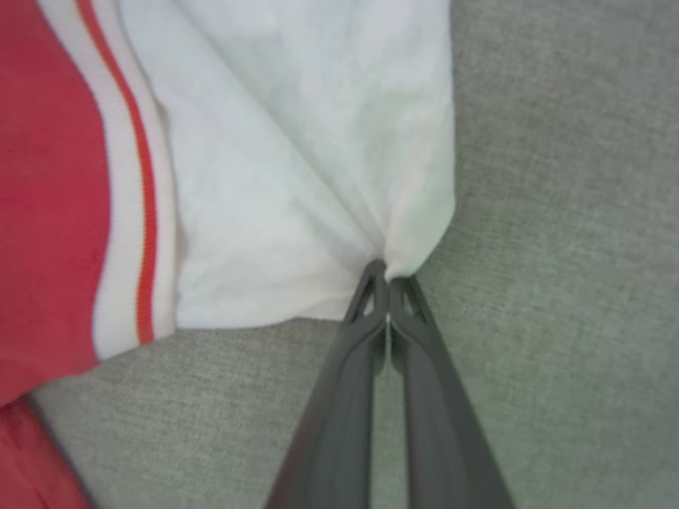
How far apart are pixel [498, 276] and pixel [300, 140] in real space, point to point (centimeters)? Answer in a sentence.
The distance is about 7.7 centimeters.

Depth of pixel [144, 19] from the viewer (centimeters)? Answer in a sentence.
I'd estimate 10.7 centimeters.

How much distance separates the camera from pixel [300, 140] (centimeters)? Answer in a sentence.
The depth is 11.4 centimeters.

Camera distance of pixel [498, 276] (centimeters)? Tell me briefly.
About 10.3 centimeters.

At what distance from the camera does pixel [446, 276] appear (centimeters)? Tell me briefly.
Maybe 10.4 centimeters.

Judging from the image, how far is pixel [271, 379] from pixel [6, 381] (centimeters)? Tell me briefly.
Close to 8.7 centimeters.

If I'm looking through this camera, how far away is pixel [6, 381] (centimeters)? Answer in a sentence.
The camera is 11.8 centimeters from pixel [6, 381].

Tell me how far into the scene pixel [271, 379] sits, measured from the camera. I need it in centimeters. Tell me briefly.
About 11.1 centimeters from the camera.

